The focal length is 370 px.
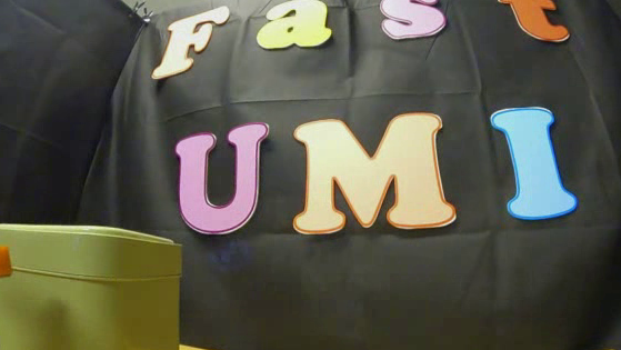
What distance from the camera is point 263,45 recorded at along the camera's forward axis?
1072 millimetres

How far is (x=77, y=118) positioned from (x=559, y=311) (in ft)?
4.87

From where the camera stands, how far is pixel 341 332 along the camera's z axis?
2.397 feet

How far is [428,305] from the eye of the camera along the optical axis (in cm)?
69.0

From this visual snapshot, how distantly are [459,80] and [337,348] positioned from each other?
31.98 inches

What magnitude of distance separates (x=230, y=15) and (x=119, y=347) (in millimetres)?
1258

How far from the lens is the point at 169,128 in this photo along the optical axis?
41.57 inches

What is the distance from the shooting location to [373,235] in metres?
0.78

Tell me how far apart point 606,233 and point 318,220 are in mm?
709

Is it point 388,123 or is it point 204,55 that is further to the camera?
point 204,55

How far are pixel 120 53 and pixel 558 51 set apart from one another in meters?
1.48

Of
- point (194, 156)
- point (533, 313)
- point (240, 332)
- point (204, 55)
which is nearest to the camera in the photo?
point (533, 313)

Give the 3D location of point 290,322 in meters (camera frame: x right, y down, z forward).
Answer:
(-0.049, 0.393, 0.773)

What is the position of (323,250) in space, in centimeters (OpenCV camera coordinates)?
(3.0, 19.6, 80.1)

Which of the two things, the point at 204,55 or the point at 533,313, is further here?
the point at 204,55

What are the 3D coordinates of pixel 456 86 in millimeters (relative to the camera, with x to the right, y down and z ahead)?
(370, -270, 837)

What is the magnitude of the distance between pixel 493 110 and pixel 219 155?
0.74 m

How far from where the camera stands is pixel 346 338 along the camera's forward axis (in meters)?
0.72

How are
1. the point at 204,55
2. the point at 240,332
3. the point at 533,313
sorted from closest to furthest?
the point at 533,313 < the point at 240,332 < the point at 204,55

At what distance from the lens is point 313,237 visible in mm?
817

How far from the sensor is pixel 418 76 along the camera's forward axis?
2.883 feet

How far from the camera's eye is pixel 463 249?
70.4cm

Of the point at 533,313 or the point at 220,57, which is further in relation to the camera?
the point at 220,57
